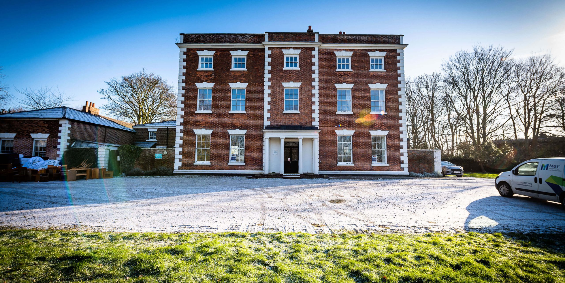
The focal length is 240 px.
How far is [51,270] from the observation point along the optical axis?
11.0ft

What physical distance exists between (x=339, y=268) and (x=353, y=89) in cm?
1765

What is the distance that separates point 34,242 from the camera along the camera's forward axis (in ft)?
14.5

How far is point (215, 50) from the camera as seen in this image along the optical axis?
19656mm

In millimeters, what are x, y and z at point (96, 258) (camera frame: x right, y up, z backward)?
(-2831, -1777, -3711)

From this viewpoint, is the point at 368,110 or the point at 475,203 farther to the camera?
the point at 368,110

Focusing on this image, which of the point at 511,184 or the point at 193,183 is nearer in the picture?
the point at 511,184

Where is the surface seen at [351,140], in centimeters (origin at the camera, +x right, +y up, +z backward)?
(544, 8, -1906)

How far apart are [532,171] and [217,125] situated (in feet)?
58.3

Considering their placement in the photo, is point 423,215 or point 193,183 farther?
point 193,183

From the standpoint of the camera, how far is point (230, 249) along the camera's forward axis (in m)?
4.15

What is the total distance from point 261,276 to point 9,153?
2527 centimetres

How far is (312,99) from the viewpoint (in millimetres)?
19094

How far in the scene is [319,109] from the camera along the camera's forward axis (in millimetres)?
19156

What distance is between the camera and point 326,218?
6516 millimetres

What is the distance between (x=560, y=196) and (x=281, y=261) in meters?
10.1

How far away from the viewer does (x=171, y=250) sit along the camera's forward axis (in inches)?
160

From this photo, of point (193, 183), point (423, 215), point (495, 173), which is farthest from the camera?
point (495, 173)

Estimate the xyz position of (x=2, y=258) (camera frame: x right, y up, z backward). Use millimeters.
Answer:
(-4288, -1780, -3719)

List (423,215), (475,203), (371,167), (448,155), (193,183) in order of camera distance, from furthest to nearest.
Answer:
(448,155) → (371,167) → (193,183) → (475,203) → (423,215)

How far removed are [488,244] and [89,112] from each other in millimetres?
34578

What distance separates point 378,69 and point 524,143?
21903mm

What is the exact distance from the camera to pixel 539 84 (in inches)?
1044
